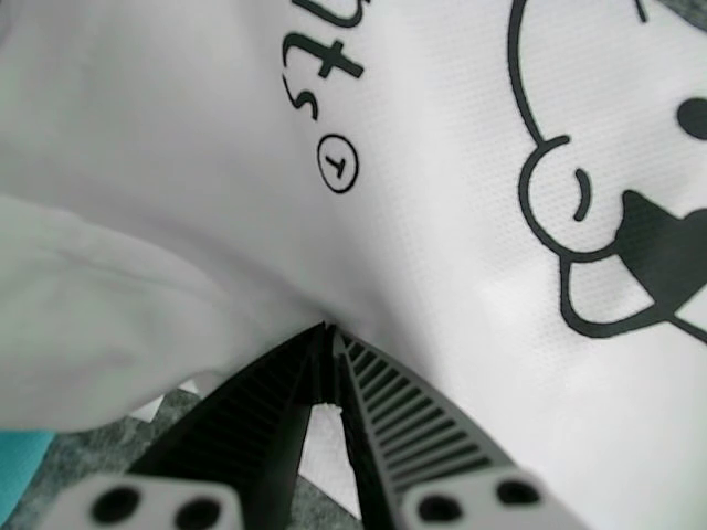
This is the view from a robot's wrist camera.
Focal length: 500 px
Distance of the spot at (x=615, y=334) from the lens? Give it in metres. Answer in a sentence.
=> Its depth is about 0.127 m.
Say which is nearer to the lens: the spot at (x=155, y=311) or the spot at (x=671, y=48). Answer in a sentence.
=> Pretty sure it's the spot at (x=671, y=48).
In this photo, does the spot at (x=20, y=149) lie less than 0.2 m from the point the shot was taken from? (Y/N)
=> Y
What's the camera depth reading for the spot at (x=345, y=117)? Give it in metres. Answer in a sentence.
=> Its depth is about 0.111 m.
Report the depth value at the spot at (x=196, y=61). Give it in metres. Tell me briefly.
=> Looks like 0.128 m.
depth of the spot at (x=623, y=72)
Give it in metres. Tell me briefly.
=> Approximately 0.112 m.
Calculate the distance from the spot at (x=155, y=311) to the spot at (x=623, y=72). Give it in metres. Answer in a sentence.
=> My estimate is 0.132 m.
